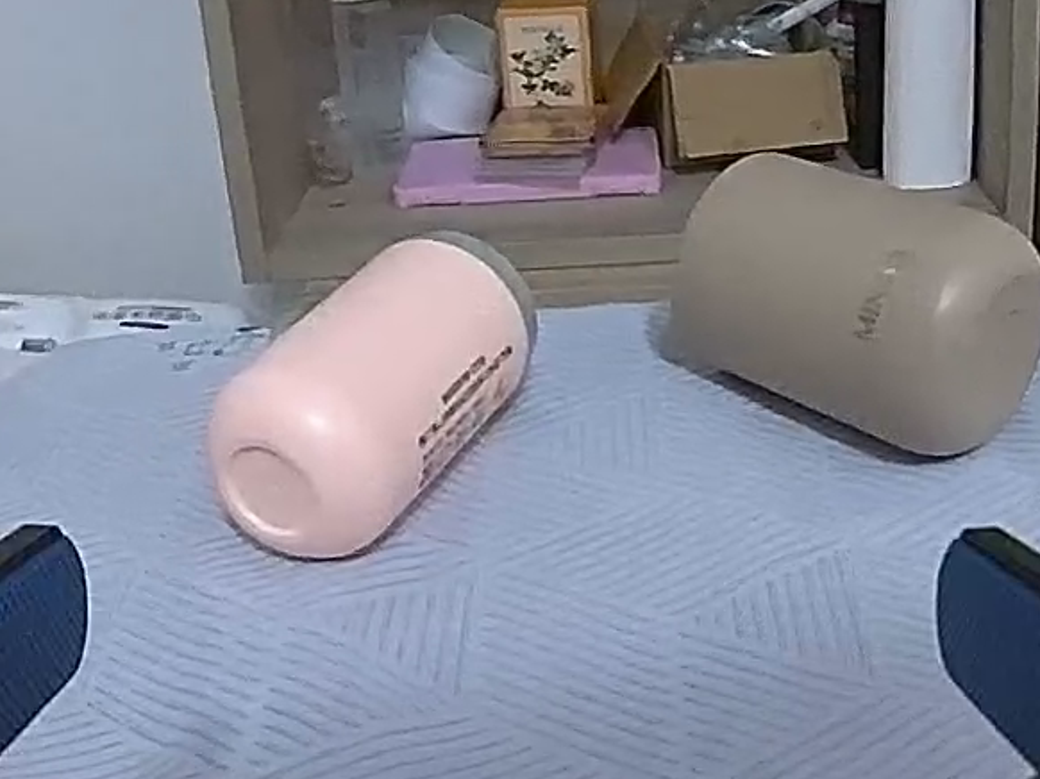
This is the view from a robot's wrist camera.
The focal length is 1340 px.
Considering the gripper fingers open to 0.03 m, is the pink cup narrow enough to fit between them? -> no
If the camera stays put, does the pink cup need to go right or left to end up horizontally centred? -> right
